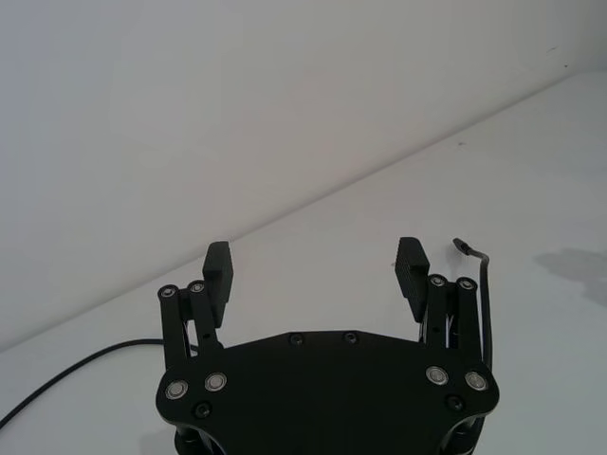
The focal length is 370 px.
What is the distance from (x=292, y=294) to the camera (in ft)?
1.390

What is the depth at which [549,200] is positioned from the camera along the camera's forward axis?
0.447 meters

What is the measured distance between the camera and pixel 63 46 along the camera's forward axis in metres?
0.312

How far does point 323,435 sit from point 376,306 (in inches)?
11.90

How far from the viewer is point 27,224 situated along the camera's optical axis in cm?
35.9

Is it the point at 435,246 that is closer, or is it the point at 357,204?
the point at 435,246

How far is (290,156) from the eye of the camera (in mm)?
492

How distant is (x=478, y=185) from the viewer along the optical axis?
51.6 centimetres

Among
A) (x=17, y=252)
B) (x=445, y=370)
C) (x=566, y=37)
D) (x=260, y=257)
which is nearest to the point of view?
(x=445, y=370)

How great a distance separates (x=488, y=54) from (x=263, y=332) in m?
0.584

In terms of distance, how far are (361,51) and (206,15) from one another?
0.218m

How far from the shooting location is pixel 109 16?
325mm

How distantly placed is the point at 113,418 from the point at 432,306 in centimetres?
31.1

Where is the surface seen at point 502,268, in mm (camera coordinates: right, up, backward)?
(205, -41, -381)

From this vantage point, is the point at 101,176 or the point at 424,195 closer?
the point at 101,176

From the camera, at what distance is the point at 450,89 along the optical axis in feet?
1.985

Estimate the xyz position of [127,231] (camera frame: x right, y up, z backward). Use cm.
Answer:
(-19.4, -0.3, -41.3)

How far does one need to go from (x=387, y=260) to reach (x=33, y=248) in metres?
0.377

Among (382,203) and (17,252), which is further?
(382,203)

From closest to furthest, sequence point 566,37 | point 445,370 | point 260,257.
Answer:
point 445,370
point 260,257
point 566,37

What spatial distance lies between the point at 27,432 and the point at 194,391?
330 mm

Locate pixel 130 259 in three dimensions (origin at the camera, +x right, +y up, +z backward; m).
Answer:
(-0.200, -0.035, -0.431)

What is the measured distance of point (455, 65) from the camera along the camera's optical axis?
58.6cm
